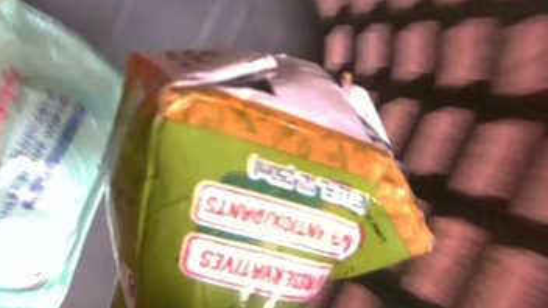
What's the distance to pixel x=295, y=203 from the camera position? Spell it out. three inches
Quick one: depth of pixel x=5, y=227? Spell it out. eight inches
Pixel x=302, y=5 farther than pixel x=489, y=117 by? Spell it out. three inches
does pixel x=346, y=114 sit further than 2.3 inches away from the lens
True or false? true
